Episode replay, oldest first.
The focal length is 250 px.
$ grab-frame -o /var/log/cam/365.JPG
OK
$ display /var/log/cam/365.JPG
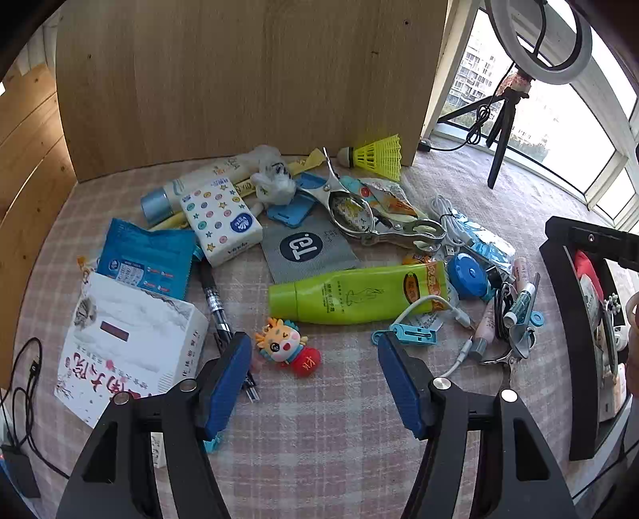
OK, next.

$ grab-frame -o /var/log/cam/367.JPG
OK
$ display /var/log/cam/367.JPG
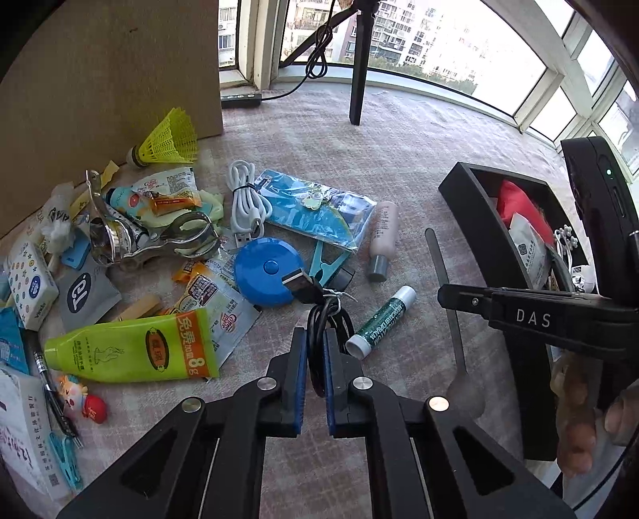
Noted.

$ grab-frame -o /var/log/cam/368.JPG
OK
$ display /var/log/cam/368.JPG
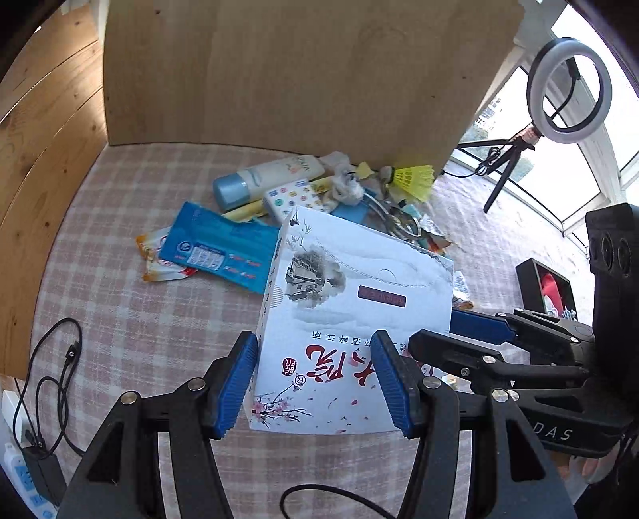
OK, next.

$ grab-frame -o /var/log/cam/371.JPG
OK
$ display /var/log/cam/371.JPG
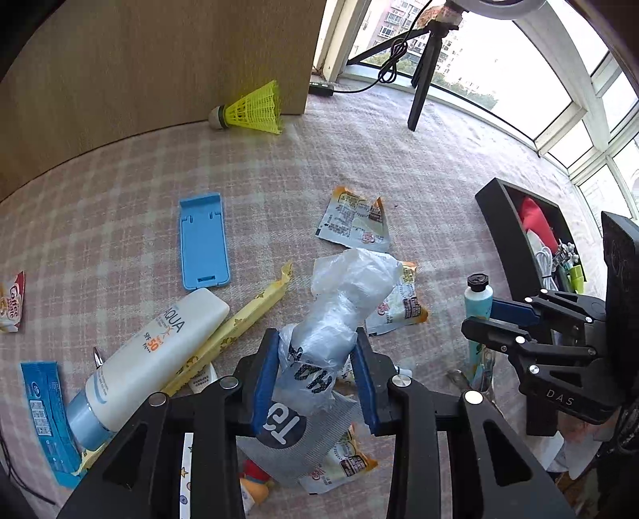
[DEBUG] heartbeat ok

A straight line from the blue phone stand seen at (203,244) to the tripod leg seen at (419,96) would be 33.7 cm long.
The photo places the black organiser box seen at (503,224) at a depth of 24.1 cm.
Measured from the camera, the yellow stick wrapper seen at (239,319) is 14.6 cm away.
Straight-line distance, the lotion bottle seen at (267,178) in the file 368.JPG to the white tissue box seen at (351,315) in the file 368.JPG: 19.5 cm.
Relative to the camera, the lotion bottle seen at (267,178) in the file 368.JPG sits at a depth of 25.4 cm.
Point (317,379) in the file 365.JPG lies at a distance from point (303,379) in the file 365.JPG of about 1.0 cm.
